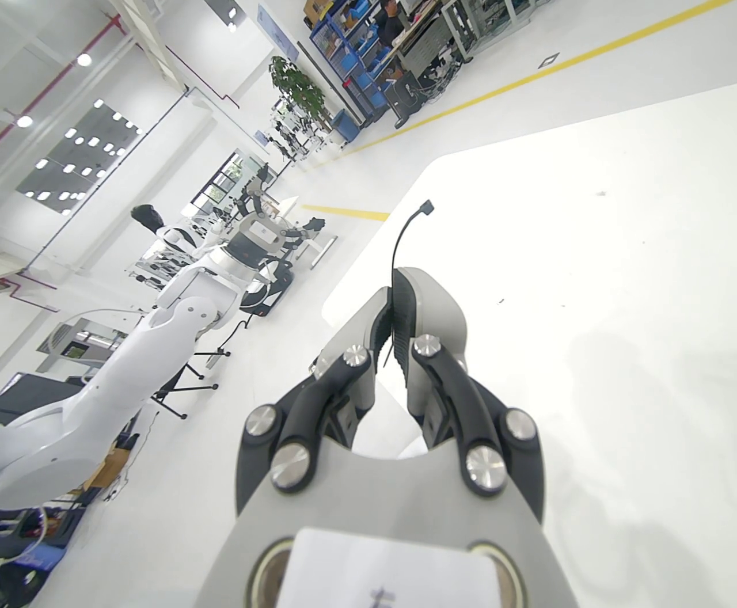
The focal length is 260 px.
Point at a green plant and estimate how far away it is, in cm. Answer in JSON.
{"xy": [288, 76], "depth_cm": 445.5}
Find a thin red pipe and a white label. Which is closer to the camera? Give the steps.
Thin red pipe: pixel (113, 19), depth ≈ 446.2 cm
White label: pixel (334, 569), depth ≈ 4.4 cm
Depths: 4.4 < 446.2
Answer: white label
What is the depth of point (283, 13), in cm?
363.3
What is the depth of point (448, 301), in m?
0.106
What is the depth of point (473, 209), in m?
0.537
